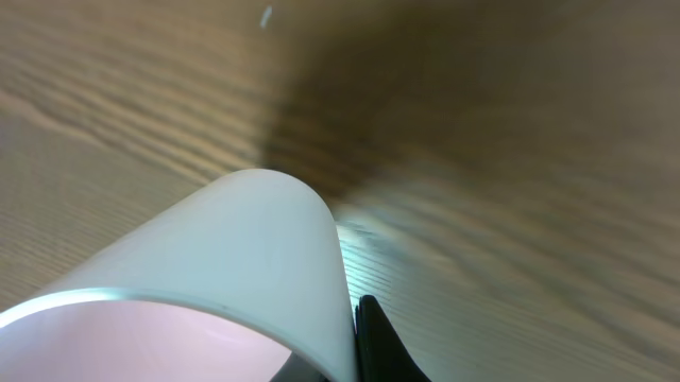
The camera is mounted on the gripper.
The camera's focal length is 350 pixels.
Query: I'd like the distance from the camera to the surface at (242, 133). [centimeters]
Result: 18.3
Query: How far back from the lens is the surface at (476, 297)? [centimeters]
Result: 18.0
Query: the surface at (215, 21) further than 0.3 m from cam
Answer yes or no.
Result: no
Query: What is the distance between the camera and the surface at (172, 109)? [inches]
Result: 7.3
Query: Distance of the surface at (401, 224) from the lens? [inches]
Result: 7.1
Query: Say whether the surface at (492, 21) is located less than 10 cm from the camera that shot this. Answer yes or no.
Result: no
